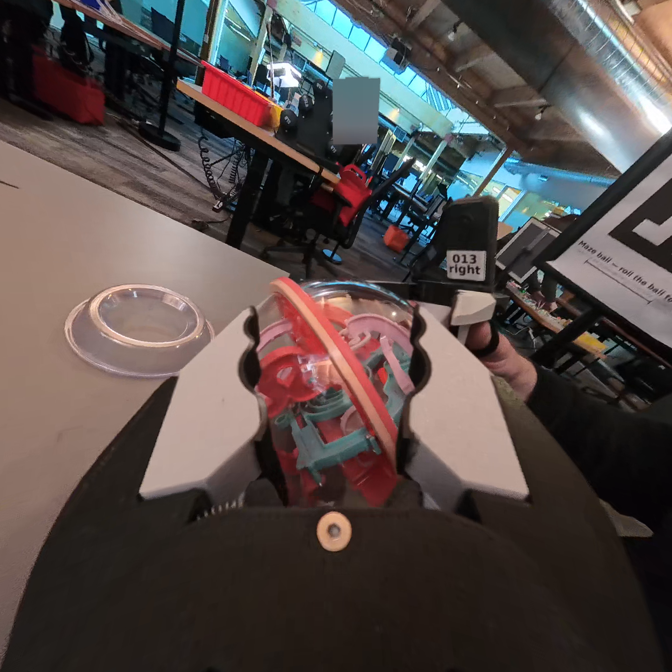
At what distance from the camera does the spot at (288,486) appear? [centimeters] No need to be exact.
The camera is 13 cm from the spot at (288,486).
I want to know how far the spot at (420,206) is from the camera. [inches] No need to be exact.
Its depth is about 178 in.
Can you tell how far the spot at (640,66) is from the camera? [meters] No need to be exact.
Estimated at 2.67 m.
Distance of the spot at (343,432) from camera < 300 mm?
yes
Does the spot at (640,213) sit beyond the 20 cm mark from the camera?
yes
